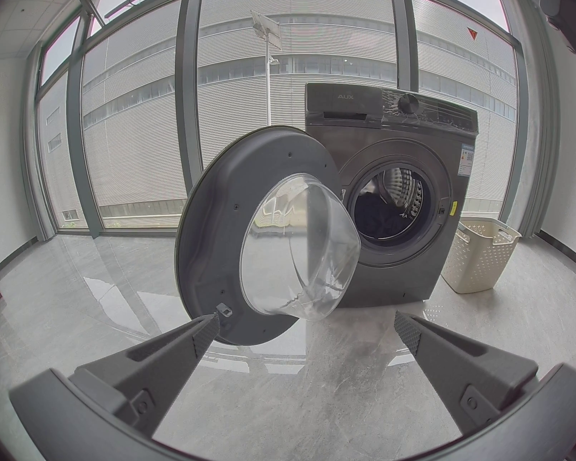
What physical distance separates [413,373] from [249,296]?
0.639 metres

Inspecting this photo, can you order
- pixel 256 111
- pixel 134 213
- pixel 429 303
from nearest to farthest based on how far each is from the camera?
pixel 429 303
pixel 256 111
pixel 134 213

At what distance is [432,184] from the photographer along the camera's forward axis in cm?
49.3

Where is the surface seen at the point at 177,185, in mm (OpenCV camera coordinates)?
(-906, -354, 1370)

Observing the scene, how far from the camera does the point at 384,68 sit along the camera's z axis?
87.7cm

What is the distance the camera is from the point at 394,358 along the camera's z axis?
0.522m

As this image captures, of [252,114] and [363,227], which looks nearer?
[363,227]

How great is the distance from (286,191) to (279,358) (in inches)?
23.37

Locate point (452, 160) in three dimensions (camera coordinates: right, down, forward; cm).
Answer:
(52.8, -22.5, 43.9)

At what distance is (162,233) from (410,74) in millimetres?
2237

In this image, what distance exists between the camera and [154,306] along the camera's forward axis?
0.795 m

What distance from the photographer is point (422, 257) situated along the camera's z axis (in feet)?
2.005

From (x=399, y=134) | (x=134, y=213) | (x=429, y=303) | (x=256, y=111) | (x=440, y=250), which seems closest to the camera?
(x=399, y=134)

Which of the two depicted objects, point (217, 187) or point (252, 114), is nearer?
point (217, 187)

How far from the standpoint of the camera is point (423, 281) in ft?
2.174

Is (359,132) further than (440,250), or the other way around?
(440,250)

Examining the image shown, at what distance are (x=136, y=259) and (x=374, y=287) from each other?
62.06 inches

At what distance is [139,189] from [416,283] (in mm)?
2114

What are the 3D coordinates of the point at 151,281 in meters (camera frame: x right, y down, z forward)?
(-0.827, 0.309, 0.966)

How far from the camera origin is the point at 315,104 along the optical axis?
1.399 ft

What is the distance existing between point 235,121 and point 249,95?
0.199 meters

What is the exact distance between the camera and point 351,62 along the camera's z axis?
88.8 centimetres

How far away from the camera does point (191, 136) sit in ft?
3.630
